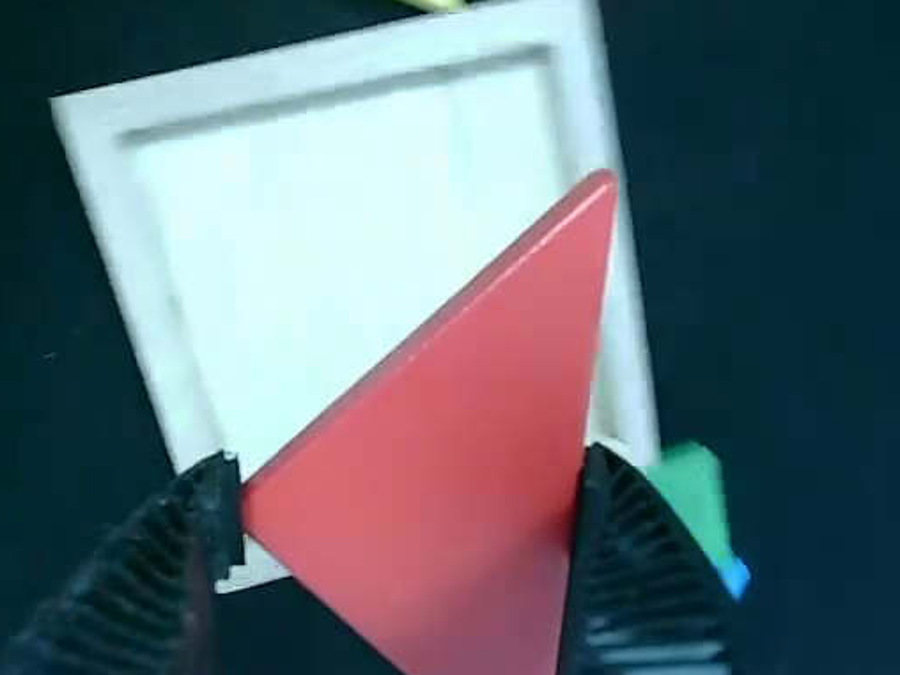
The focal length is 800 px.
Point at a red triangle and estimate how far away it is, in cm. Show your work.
Position in the image: (452, 560)
Edge pixels: (294, 439), (578, 477)
Span in pixels = √((578 − 294)² + (477 − 439)²) = 287 px
True span ≈ 4.5 cm
Distance = focal length × true span ÷ span in pixels = 800 × 4.5 ÷ 287 = 12.5 cm
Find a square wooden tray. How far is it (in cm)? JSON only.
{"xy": [137, 257], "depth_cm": 18.5}
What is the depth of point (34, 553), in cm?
19.6
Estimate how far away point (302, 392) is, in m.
0.201
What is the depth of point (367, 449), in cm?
11.9
